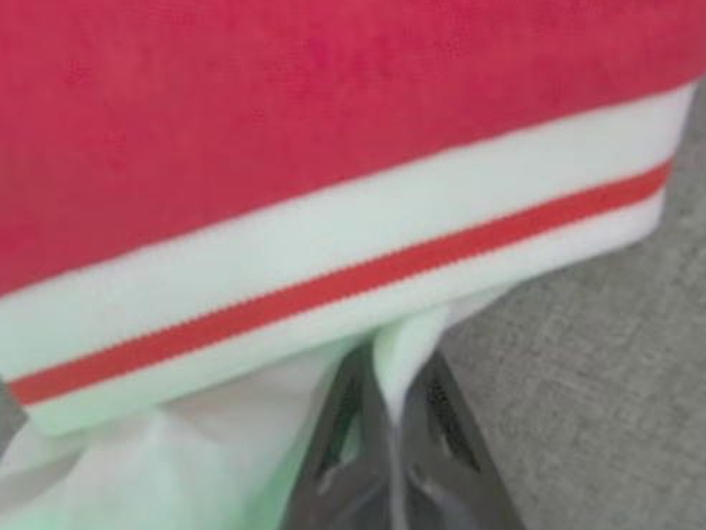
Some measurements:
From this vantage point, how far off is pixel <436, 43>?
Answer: 8.7 cm
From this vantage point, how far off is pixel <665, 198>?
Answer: 10.1 cm
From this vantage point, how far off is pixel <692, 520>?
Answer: 9.4 cm
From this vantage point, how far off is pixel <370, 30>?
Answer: 8.7 cm
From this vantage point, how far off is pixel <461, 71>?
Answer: 8.7 cm
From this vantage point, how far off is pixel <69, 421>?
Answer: 9.4 cm
